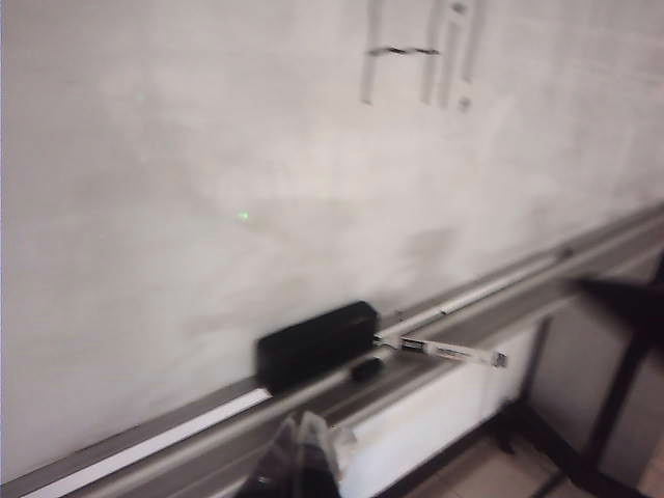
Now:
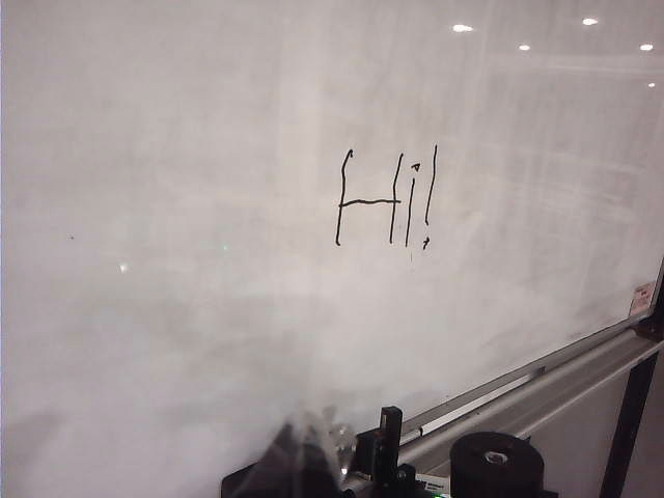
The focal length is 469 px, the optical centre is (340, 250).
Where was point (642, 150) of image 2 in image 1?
out of view
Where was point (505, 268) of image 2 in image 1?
[548, 137]
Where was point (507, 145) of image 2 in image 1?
out of view
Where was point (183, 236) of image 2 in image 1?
[193, 85]
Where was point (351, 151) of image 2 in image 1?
out of view
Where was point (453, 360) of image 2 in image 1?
[486, 237]
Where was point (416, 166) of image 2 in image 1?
[457, 7]
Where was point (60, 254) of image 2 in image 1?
[58, 103]
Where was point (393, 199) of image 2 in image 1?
[430, 49]
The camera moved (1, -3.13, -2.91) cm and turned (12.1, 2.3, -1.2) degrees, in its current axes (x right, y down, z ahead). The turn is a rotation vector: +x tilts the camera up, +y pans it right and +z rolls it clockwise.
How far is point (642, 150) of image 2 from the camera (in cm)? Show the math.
In image 1: out of view, so can't triangulate
Depth by eye ~ 77.7 cm
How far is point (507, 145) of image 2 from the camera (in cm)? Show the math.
In image 1: out of view, so can't triangulate
Depth by eye ~ 54.3 cm
